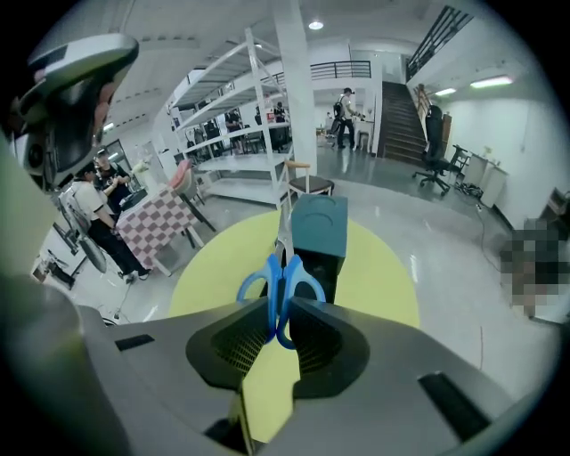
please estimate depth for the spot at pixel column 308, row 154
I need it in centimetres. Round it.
about 149 centimetres

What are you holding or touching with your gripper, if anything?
A pair of scissors with blue handles.

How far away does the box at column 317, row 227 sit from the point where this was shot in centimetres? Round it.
about 28 centimetres

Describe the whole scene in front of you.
A gripper is over a round yellow-green surface with blue-handled scissors and a teal box. Beyond it is a large, bright indoor space with white metal shelving, a table with a checkered cloth, and a staircase. Several people are standing around in the background.

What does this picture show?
It shows a wide-angle view from a gripper with blue-handled scissors at its jaws, above a round yellow-green surface with a teal box, in a large workspace with people in the background.

